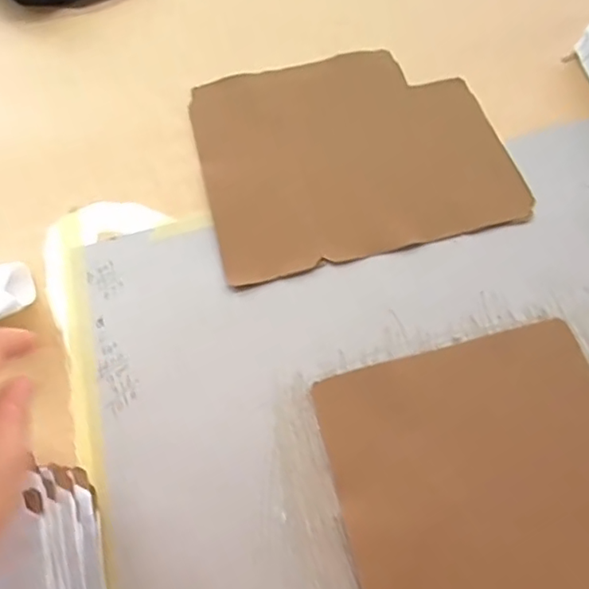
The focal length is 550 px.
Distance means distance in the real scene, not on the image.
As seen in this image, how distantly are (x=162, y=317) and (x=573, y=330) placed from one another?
11.74 inches

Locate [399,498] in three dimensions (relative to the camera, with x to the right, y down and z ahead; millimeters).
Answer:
(67, 130, 351)

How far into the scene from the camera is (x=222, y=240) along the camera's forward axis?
433 millimetres

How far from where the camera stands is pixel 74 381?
0.392m

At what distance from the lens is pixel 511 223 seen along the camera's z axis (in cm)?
43.5

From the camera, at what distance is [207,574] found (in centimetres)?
33.4

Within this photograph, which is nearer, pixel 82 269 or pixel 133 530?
pixel 133 530

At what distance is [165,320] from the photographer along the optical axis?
0.410m

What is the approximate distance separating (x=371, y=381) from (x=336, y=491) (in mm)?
76

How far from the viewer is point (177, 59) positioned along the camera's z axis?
20.37 inches

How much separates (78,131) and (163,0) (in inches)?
6.66

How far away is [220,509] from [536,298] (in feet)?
0.884

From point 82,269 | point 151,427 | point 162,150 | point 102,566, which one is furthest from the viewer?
point 162,150

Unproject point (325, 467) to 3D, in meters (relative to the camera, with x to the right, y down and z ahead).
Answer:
(0.021, 0.113, 0.360)

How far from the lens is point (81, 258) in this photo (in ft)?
1.422

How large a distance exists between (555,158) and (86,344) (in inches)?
15.80

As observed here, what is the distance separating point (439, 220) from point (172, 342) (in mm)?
226

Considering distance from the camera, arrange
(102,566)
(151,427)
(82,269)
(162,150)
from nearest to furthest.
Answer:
(102,566) → (151,427) → (82,269) → (162,150)

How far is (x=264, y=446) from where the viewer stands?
36.9 centimetres

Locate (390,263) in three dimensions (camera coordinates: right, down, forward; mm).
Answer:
(73, -23, 419)

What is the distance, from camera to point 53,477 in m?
0.312

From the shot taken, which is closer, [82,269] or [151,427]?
[151,427]
